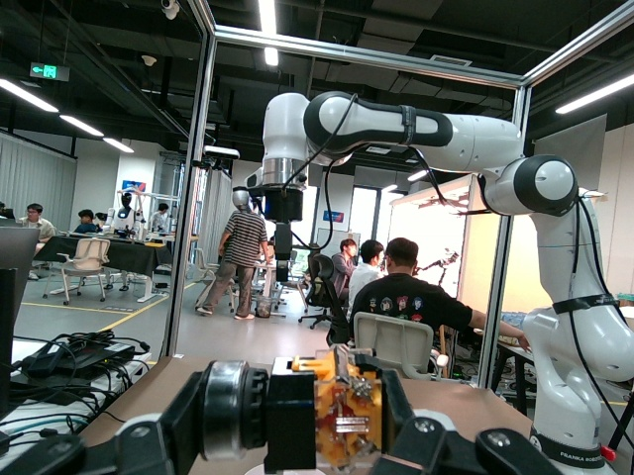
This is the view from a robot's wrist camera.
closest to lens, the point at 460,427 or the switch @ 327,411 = switch @ 327,411
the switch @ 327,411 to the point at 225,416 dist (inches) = 1.4
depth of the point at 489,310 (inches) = 55.4
